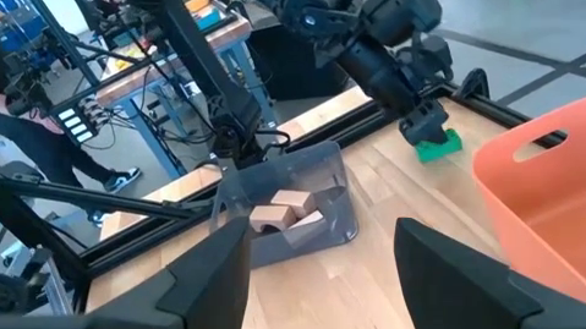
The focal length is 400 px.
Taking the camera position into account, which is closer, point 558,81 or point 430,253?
point 430,253

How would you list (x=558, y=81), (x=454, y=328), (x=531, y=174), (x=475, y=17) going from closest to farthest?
(x=454, y=328) → (x=531, y=174) → (x=558, y=81) → (x=475, y=17)

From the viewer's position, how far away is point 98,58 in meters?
2.024

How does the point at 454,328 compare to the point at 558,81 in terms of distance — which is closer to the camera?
the point at 454,328

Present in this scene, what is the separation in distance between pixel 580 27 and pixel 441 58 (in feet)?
7.847

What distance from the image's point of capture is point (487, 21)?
9.001 feet

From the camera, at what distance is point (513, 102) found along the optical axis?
196.5cm

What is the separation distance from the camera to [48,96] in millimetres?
1779

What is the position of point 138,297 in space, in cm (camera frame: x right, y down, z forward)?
(-2.5, 2.2, 6.3)

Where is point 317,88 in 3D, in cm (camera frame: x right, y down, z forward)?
(15.8, -49.3, 258.6)

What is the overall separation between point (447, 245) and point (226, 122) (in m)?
0.555

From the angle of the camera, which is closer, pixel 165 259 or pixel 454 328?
pixel 454 328

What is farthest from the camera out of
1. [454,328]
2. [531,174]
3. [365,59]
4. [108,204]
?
[108,204]

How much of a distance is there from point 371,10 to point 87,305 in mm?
603

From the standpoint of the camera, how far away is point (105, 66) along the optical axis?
1995 mm

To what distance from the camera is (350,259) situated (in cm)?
49.5

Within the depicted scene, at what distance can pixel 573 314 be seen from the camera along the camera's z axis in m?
0.058

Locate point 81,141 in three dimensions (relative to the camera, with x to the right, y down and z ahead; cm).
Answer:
(-98.9, -10.8, 181.1)

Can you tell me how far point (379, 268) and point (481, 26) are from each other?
275.3 centimetres

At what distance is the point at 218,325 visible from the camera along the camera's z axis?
0.079 metres

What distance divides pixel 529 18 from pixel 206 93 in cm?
269.8

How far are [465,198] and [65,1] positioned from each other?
11.249 feet

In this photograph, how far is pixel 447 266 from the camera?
0.077 meters
